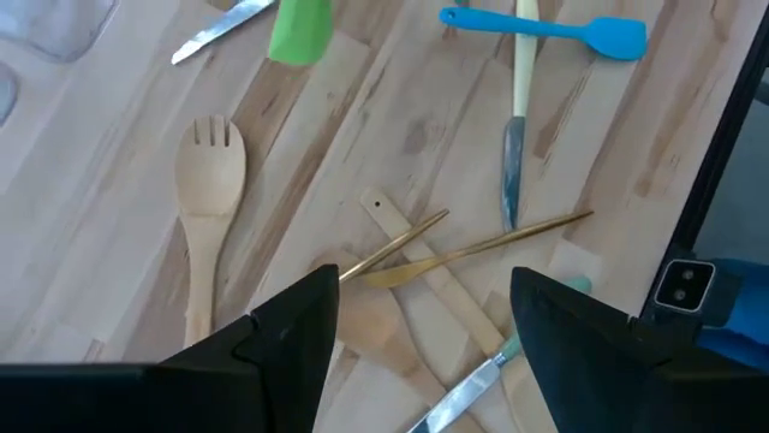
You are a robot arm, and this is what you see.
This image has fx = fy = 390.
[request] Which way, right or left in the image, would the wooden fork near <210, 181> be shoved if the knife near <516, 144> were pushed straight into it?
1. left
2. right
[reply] 1.
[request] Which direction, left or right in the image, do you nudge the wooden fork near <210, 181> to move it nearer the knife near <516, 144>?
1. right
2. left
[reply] 1.
